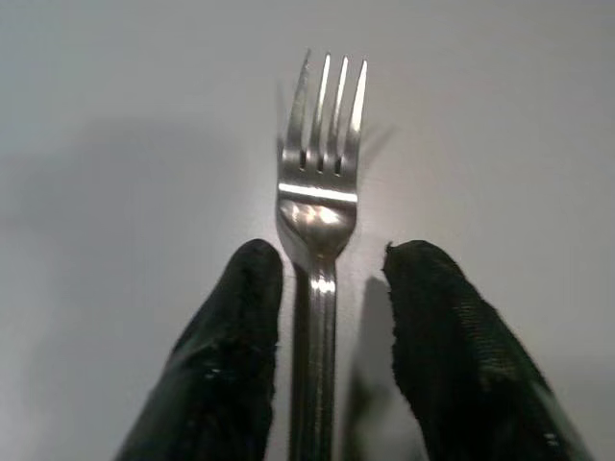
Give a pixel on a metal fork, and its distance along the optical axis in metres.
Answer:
[322,183], 0.118 metres

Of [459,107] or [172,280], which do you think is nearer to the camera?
[172,280]

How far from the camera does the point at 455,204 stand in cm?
12.9

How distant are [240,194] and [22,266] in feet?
0.208

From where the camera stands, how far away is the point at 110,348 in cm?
10.0

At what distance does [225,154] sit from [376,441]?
0.094m

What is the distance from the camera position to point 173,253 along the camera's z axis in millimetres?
111

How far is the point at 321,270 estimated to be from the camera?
0.342 ft

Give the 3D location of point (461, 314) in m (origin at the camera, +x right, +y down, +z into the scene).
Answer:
(0.029, 0.016, 0.072)

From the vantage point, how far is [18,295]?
10.4 cm

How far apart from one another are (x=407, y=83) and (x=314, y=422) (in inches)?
4.86

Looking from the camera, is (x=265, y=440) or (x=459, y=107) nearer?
(x=265, y=440)

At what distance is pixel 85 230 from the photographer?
113 millimetres

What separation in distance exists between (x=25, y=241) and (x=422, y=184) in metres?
0.122

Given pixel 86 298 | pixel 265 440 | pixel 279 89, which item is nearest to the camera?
pixel 265 440

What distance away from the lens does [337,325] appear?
10.7 centimetres

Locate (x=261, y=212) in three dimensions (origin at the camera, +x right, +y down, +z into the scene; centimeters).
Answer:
(-1.4, -0.5, 11.9)

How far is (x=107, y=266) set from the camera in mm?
109
